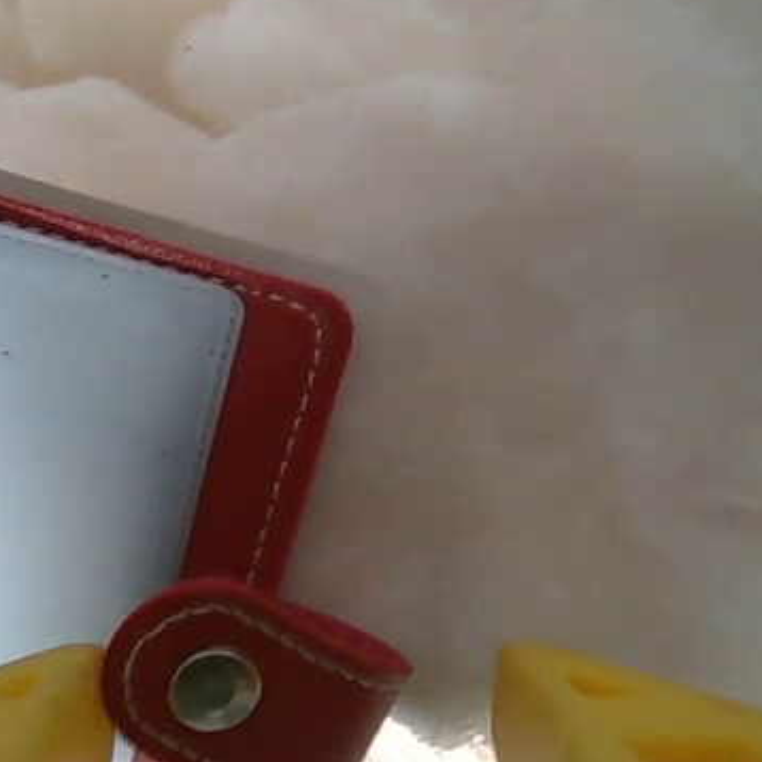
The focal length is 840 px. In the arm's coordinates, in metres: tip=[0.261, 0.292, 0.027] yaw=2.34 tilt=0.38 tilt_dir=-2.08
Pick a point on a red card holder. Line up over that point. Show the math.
Red card holder: at (220, 631)
Spot straight below the gripper: (303, 685)
Offset right in the image ≈ -0.008 m
Offset up in the image ≈ 0.009 m
Image right, in the arm's axes = (cos(yaw), sin(yaw)) = (cos(2.34), sin(2.34)) = (-0.696, 0.718)
Image up, in the arm's axes = (-sin(yaw), cos(yaw)) = (-0.718, -0.696)
Move = offset right × image right + offset up × image up = -0.008 × (-0.696, 0.718) + 0.009 × (-0.718, -0.696) = (-0.001, -0.012) m
Goal = tip + move = (0.261, 0.292) + (-0.001, -0.012) = (0.260, 0.280) m
Distance to move = √((-0.001)² + (-0.012)²) = 0.012 m
Already lined up (within 0.02 m)? 0.012 < 0.02, so yes
